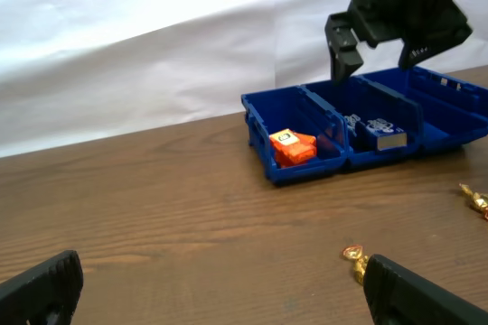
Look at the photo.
What lateral correction lines the TCP up with the gold candy at pixel (483, 202)? Round it.
=> Right by 27 cm
What advance is still needed to bring the fingertips level with the gold candy at pixel (483, 202)? Round it.
=> ~21 cm
